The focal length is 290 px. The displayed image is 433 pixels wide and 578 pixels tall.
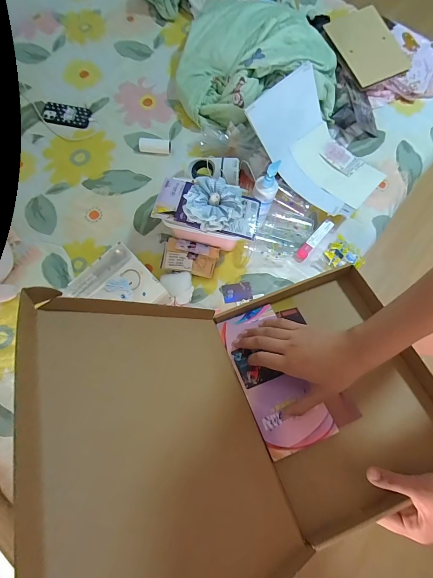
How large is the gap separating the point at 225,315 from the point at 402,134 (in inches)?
40.84

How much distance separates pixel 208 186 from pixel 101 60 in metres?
0.806

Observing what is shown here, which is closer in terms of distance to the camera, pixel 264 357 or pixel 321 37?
pixel 264 357

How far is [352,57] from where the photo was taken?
1006mm

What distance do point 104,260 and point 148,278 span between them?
130mm

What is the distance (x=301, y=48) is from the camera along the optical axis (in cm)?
88.3

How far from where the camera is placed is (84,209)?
0.906 m

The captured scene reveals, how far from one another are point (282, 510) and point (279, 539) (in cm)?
2.9

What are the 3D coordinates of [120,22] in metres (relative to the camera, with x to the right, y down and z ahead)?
(-0.382, -1.062, 1.144)

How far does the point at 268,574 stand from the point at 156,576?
11.2 centimetres

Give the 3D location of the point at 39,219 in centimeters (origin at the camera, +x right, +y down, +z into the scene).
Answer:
(-55.2, -21.5, 89.4)

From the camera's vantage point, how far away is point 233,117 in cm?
93.9

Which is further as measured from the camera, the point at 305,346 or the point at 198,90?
the point at 198,90

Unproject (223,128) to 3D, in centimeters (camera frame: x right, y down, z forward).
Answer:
(2.4, -55.9, 100.0)

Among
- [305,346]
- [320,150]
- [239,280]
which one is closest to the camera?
[305,346]

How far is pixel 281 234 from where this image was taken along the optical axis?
885 mm

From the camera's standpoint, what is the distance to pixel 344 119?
0.972 metres

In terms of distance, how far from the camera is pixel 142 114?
1039mm

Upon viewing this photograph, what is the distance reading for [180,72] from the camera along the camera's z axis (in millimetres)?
1032

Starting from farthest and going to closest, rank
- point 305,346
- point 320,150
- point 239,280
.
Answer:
point 320,150 → point 239,280 → point 305,346

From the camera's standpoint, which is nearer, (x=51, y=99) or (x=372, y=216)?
(x=372, y=216)

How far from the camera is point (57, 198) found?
92.1 centimetres

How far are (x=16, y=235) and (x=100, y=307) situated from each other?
0.719 metres
